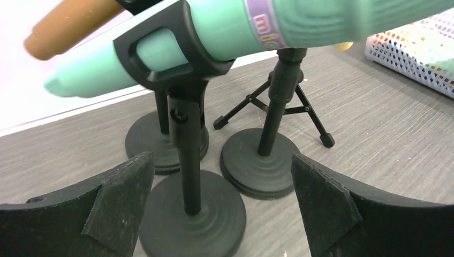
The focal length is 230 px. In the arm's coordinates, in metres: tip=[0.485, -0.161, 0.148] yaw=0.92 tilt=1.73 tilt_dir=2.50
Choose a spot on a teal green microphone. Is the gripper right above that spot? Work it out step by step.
Teal green microphone: pixel (243, 27)
Where the gripper would land: (223, 157)
Offset right in the picture ≈ 0.005 m
Offset up in the picture ≈ -0.013 m (measured parallel to the ground, though from here the point appears above the landing spot)
Picture right, in the arm's axes = (cos(yaw), sin(yaw)) = (cos(0.92), sin(0.92)) = (0.606, 0.796)
Picture up, in the arm's axes = (-sin(yaw), cos(yaw)) = (-0.796, 0.606)
Move = offset right * picture right + offset up * picture up = 0.005 * (0.606, 0.796) + (-0.013) * (-0.796, 0.606) = (0.013, -0.004) m
Target = tip + move = (0.485, -0.161) + (0.013, -0.004) = (0.498, -0.165) m
Distance to move = sqrt(0.013^2 + (-0.004)^2) = 0.014 m
Lined up (within 0.02 m)? 0.014 < 0.02, so yes
